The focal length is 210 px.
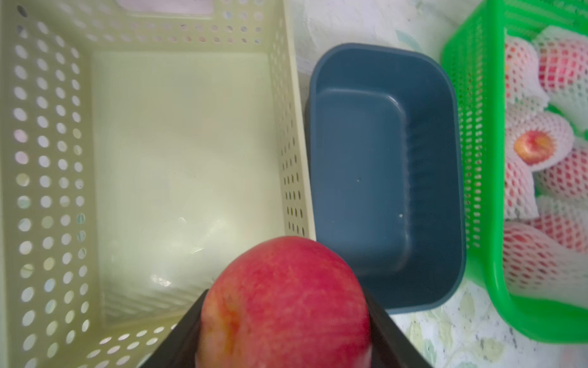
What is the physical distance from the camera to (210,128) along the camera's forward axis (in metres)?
0.24

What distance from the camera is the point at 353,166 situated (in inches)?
10.74

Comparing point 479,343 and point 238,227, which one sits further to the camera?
point 479,343

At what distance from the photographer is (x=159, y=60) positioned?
23.0 centimetres

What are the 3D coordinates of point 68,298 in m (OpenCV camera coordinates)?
(-0.189, 0.090, 0.173)

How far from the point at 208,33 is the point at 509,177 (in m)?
0.35

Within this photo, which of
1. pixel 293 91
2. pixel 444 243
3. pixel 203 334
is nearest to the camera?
pixel 203 334

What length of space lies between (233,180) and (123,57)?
0.553ft

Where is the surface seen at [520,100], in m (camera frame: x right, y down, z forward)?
(0.252, -0.087, 0.244)

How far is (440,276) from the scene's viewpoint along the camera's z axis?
23.1cm

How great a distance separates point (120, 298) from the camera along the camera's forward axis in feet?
0.69

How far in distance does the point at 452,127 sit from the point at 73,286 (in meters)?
0.39

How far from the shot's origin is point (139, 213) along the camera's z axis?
219 mm

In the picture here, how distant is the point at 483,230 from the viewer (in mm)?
206

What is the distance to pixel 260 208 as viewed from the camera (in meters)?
0.24

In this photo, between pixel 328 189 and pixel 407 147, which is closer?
pixel 328 189

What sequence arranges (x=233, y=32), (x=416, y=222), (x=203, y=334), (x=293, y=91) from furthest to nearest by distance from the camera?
(x=416, y=222) → (x=233, y=32) → (x=293, y=91) → (x=203, y=334)

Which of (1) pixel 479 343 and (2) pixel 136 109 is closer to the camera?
(2) pixel 136 109

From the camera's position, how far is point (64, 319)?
0.17 metres

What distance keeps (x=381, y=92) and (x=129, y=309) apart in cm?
37.0

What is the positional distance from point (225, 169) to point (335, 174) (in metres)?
0.13

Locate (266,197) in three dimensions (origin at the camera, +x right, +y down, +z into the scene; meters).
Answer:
(-0.033, 0.015, 0.248)

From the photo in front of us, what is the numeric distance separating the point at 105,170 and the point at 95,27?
4.84 inches
